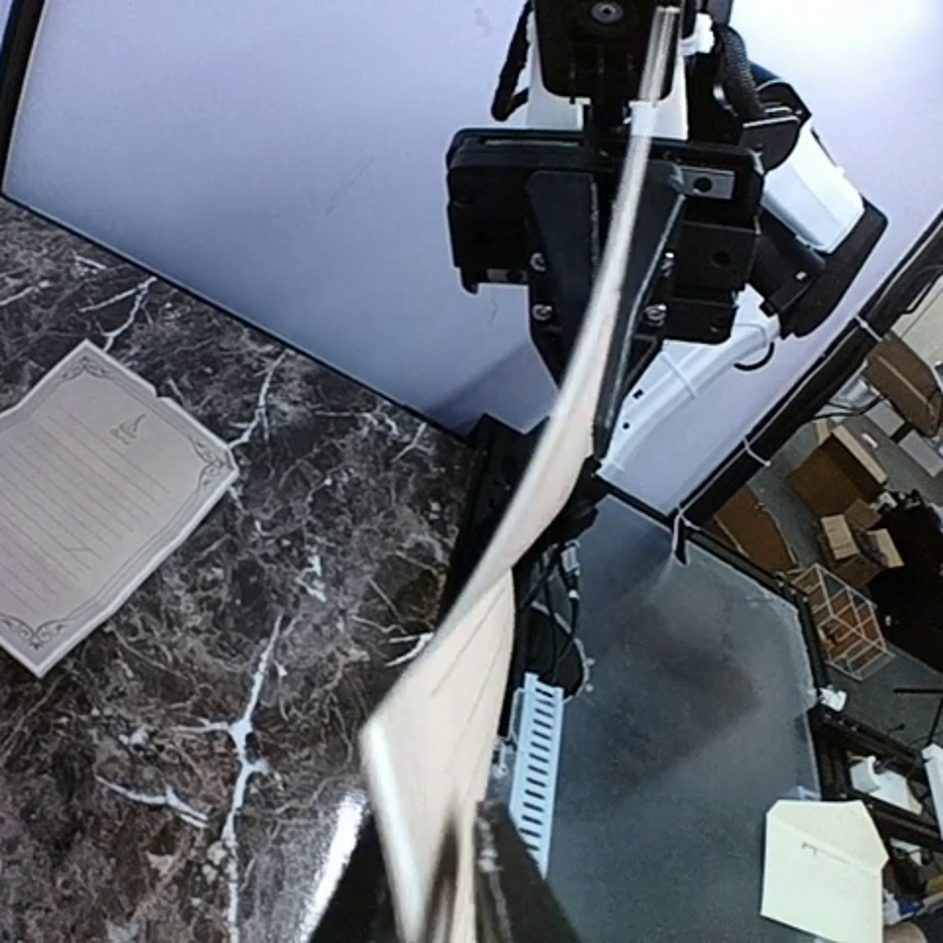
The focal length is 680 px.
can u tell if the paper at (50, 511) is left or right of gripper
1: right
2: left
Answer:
2: left
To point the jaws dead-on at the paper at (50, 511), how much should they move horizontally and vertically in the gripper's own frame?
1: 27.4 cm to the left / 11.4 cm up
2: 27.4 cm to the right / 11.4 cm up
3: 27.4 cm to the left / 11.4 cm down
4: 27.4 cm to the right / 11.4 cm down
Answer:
3: 27.4 cm to the left / 11.4 cm down
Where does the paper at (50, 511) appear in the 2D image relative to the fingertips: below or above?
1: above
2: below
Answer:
1: above
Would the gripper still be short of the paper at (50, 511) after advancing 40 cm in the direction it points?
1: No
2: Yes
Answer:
1: No
